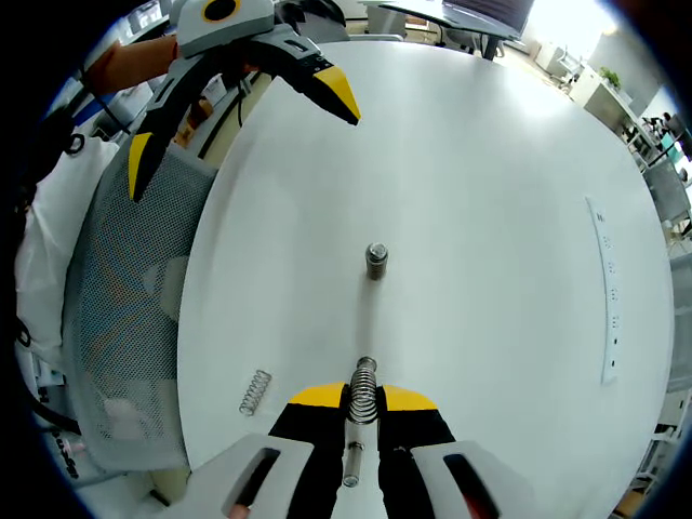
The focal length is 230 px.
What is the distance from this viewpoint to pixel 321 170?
9.23 inches

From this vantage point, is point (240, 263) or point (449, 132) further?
point (449, 132)

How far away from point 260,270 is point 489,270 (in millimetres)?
226

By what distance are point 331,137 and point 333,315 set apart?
212mm

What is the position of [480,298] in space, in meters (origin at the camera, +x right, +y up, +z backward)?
(0.115, -0.022, -0.193)

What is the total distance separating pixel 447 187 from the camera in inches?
8.70

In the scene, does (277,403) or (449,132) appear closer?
(277,403)

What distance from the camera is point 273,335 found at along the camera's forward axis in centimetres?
19.7

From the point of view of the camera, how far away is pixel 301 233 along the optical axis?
0.218 meters

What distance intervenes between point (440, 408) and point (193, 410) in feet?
0.891

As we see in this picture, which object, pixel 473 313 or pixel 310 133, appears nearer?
pixel 473 313

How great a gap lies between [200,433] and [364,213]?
0.318m

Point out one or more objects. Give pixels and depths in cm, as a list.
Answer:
- spring (364, 393): 9.9 cm

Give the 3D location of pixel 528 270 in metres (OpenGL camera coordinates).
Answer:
(0.181, 0.005, -0.195)

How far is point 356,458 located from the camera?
161 mm

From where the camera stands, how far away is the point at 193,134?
3.658 feet

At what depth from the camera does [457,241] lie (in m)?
0.207

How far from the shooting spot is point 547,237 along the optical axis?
0.202 meters
